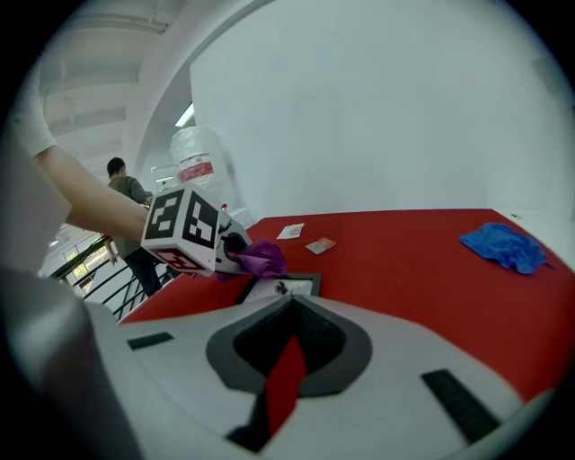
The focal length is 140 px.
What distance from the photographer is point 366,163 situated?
0.47 metres

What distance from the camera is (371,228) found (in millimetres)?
402

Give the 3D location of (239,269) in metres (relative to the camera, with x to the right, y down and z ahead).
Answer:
(-0.091, 0.075, 0.228)

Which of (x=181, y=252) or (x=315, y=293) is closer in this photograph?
(x=181, y=252)

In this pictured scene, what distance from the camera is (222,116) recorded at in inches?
24.49

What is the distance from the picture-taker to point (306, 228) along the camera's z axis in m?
0.52

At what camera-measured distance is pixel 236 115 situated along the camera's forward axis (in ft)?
1.93

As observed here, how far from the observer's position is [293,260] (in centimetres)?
34.8

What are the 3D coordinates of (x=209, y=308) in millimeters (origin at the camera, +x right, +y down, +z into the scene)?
(-169, 168, 236)

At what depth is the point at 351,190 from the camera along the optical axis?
1.752 ft

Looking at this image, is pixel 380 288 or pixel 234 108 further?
pixel 234 108

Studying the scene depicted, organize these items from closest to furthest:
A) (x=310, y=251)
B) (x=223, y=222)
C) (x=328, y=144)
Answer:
(x=223, y=222), (x=310, y=251), (x=328, y=144)

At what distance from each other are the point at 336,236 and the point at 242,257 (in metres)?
0.29

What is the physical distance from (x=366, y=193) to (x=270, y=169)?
0.46m

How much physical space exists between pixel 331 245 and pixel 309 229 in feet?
0.48

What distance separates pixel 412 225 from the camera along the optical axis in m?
0.35

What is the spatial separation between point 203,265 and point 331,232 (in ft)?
1.28
